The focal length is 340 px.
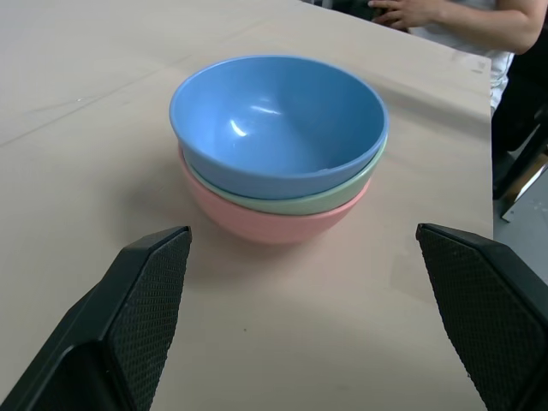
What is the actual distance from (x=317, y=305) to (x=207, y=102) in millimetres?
158

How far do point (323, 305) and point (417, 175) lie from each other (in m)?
0.18

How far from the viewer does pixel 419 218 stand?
0.906ft

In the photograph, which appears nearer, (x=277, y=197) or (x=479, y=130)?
(x=277, y=197)

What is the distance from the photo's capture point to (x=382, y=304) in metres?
0.21

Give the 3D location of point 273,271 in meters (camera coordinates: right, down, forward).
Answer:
(0.000, 0.042, 0.218)

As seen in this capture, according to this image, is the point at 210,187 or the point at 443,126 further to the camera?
the point at 443,126

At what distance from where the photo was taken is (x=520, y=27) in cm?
73.5

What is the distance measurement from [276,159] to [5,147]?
217mm

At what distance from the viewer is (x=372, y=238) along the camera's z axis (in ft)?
0.83

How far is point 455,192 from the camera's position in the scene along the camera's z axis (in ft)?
1.02

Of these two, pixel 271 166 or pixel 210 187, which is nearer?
pixel 210 187

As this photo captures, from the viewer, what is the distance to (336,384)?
0.580 ft

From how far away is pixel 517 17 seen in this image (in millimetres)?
734

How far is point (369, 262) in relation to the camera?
23.5 cm

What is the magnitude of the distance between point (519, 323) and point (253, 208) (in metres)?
0.14

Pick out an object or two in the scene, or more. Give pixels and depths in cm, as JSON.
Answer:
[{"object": "pink bowl", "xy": [256, 225], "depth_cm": 19.4}, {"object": "green bowl", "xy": [338, 198], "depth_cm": 19.1}]

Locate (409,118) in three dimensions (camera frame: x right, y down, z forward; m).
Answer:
(0.160, -0.105, 0.398)
